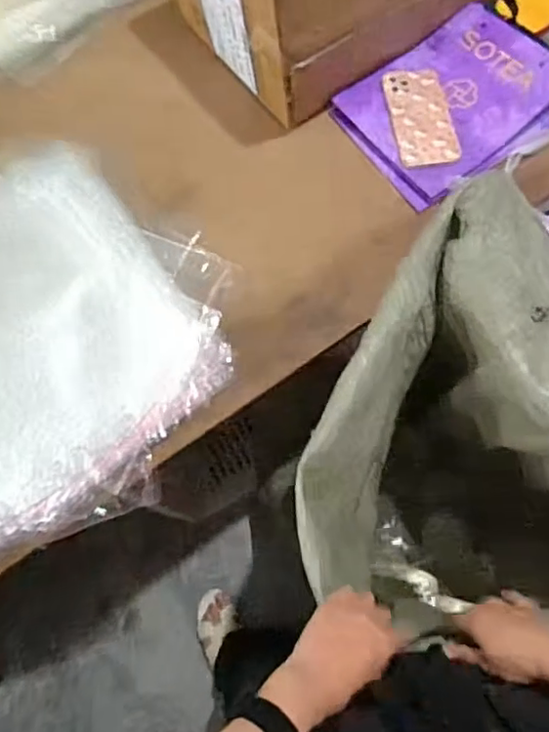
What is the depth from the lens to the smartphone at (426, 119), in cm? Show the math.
Opposite edges: (408, 70), (433, 166)
Real span parallel to the image plane ≈ 13.7 cm
Apparent span = √((433 - 408)² + (166 - 70)²) = 99 px
Focal length ≈ 590 px
Distance from the camera = focal length · real span / apparent span = 590 · 13.7 / 99 = 81.6 cm
